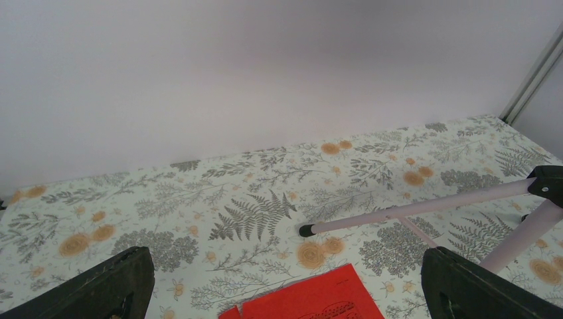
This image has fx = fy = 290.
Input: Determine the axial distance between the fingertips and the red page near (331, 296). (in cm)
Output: Around 20.9 cm.
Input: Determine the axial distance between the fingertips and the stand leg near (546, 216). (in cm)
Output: Around 14.8 cm.
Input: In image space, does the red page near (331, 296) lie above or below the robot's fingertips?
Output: Below.
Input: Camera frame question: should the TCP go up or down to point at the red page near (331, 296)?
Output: Down.
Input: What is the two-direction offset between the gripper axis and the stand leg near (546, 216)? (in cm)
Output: 24.0 cm right and 8.8 cm down.
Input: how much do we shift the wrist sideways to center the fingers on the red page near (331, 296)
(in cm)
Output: 6.3 cm right.
